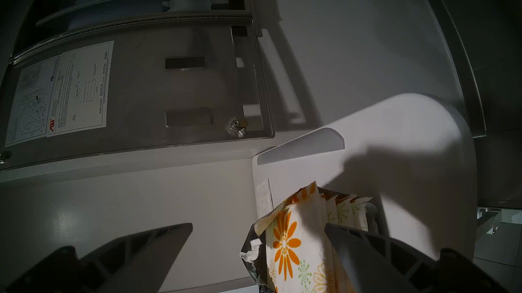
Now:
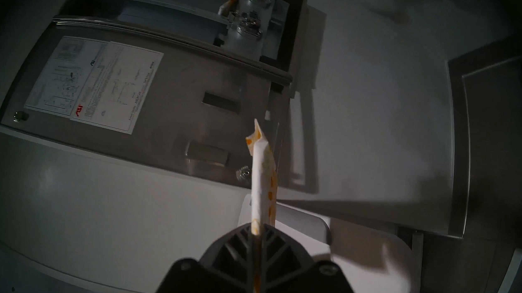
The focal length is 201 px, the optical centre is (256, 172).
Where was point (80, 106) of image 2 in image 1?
[52, 121]
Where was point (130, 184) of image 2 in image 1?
[136, 188]
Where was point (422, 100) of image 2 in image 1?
[397, 5]
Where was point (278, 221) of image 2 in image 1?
[285, 161]
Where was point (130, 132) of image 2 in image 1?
[104, 125]
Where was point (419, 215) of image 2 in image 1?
hidden
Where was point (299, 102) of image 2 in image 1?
[269, 38]
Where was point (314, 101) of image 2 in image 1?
[286, 33]
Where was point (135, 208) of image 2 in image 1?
[150, 209]
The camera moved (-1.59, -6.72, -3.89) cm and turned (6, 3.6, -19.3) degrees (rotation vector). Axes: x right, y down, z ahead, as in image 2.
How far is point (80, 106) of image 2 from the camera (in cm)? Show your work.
Same point in image 1: (52, 121)
Lens distortion: too large to triangulate
Depth by eye ≈ 35.0 cm
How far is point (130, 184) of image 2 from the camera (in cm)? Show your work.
Same point in image 1: (136, 188)
Lens distortion: too large to triangulate
Depth by eye ≈ 66.8 cm
